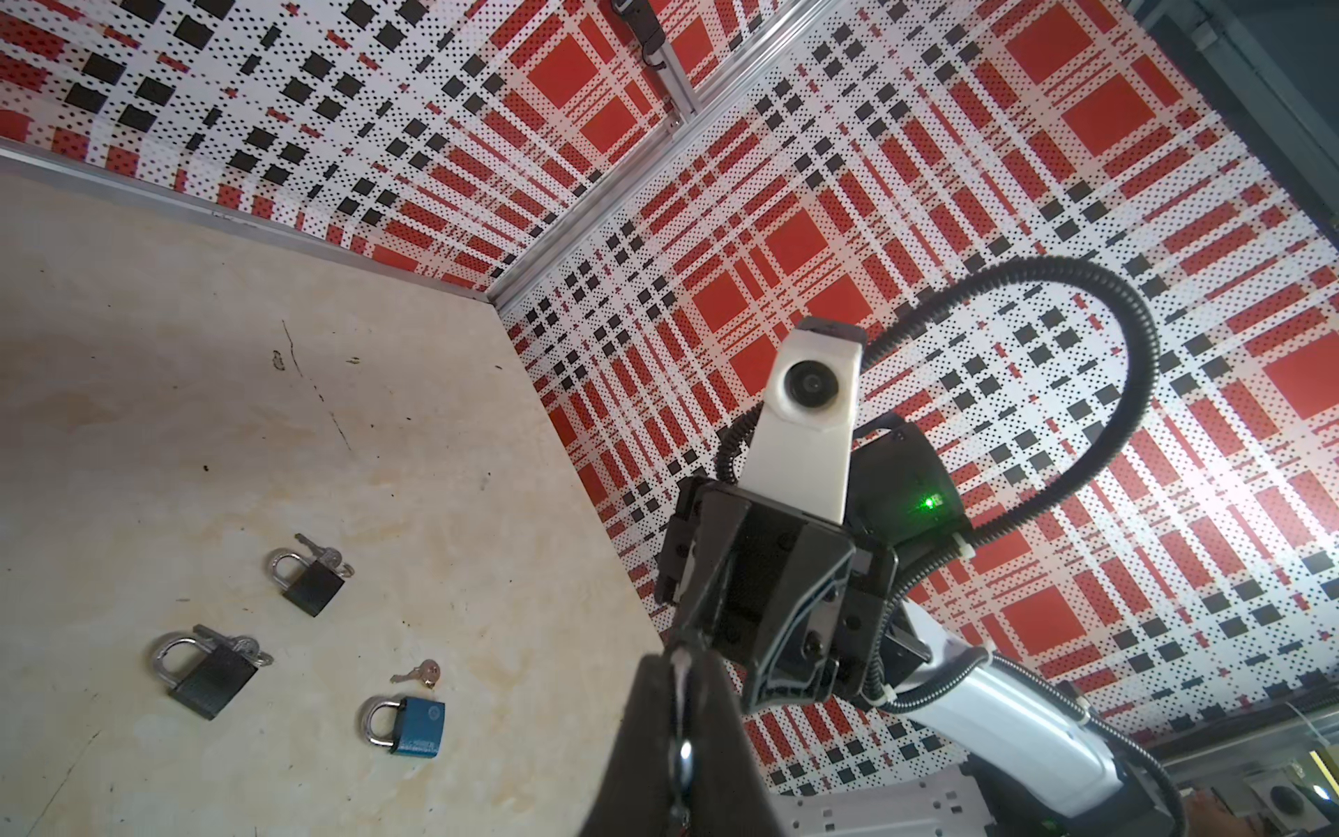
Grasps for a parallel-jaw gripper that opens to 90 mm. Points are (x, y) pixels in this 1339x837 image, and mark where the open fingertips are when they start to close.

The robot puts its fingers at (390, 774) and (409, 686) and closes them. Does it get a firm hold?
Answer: Yes

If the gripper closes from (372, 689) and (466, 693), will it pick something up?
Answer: No

